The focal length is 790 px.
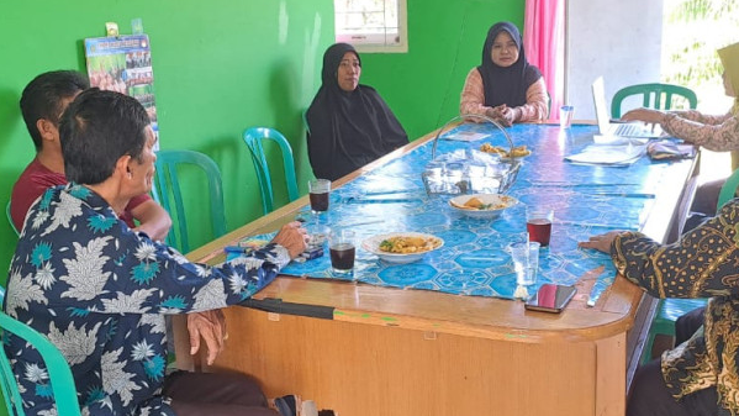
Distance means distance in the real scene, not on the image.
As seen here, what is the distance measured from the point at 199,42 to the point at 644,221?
2.08 m

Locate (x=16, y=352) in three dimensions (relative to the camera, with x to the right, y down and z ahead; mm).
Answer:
(-698, 286, 1584)

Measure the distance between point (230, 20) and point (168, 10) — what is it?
0.46 meters

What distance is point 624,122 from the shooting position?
3653 millimetres

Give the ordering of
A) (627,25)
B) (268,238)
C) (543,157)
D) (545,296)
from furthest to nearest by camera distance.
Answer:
(627,25), (543,157), (268,238), (545,296)

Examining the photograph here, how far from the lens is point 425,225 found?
2.22 metres

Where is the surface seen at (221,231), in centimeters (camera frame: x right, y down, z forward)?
(-51, 8, 276)

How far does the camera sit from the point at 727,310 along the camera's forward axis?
5.47 ft

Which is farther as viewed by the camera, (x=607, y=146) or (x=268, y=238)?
(x=607, y=146)

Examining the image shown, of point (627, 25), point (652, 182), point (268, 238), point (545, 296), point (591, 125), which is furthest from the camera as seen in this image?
point (627, 25)

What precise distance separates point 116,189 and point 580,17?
13.6 feet

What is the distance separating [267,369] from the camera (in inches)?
76.2

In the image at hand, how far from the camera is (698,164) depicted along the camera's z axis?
11.0 ft

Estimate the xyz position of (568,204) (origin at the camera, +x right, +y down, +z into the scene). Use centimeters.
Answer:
(60, -1, 239)

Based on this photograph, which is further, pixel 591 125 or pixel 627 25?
pixel 627 25

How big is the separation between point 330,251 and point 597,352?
652mm

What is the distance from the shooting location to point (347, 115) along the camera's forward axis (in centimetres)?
406

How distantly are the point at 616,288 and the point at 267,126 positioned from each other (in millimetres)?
2644

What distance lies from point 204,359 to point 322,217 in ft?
1.82

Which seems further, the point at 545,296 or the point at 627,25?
the point at 627,25

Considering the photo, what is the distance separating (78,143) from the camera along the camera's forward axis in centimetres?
164

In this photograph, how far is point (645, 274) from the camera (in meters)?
1.65

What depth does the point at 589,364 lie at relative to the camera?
1.63 meters
